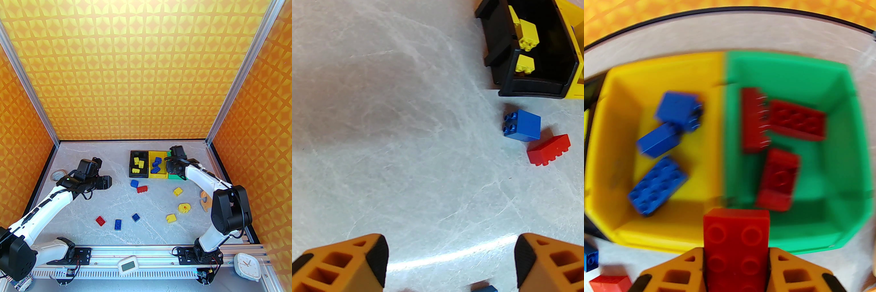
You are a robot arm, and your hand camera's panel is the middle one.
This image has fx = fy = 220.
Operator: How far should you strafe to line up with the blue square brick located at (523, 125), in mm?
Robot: 109 mm right
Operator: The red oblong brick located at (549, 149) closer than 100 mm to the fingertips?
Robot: No
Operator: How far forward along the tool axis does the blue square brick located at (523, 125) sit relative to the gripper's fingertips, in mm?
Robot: 173 mm
